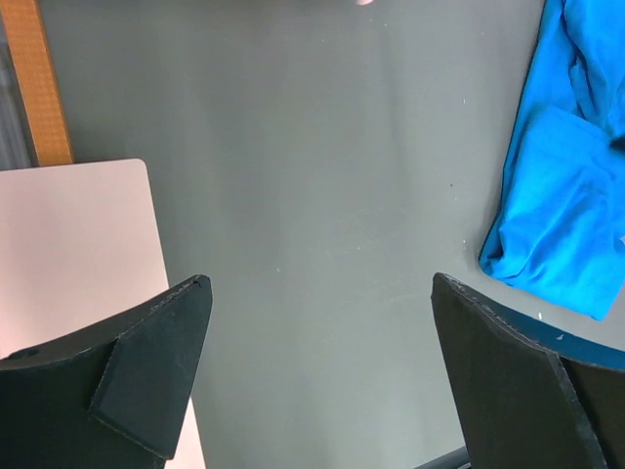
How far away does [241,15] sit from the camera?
0.308 meters

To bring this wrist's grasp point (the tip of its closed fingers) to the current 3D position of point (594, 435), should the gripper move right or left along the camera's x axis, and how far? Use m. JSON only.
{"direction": "right", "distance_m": 0.044}

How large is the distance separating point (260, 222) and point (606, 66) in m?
0.403

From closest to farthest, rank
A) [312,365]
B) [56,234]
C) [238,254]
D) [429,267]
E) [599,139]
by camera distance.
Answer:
[56,234], [238,254], [312,365], [429,267], [599,139]

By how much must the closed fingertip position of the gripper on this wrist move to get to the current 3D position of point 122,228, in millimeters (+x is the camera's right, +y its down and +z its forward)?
(-137, -24, 115)

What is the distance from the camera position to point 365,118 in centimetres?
35.0

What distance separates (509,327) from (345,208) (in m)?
0.264

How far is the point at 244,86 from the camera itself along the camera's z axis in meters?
0.313

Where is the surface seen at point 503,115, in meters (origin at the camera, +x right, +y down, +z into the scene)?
(0.197, -0.126, 0.400)

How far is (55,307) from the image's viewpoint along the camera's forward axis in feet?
0.831

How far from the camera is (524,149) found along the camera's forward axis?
0.397 m

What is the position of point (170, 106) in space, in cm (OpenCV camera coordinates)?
(-11.5, -10.1, 29.6)

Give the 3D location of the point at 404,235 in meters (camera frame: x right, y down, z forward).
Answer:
(0.085, 0.001, 0.372)

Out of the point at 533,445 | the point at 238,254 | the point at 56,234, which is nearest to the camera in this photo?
the point at 533,445

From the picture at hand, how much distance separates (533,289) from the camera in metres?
0.391

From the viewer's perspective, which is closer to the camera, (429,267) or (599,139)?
(429,267)

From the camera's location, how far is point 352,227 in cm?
35.3

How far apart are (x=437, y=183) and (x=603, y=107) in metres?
0.211

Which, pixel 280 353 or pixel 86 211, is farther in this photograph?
pixel 280 353

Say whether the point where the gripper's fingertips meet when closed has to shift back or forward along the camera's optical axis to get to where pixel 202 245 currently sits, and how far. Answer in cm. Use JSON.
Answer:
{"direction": "forward", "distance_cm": 16.2}

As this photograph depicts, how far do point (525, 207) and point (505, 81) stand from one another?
134 mm

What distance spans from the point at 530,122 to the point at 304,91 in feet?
0.815

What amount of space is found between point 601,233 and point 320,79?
0.358m

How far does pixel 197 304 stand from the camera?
0.134 m

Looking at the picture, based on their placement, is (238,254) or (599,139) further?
(599,139)

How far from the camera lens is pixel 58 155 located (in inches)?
10.05

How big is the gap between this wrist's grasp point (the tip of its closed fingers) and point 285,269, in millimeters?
189
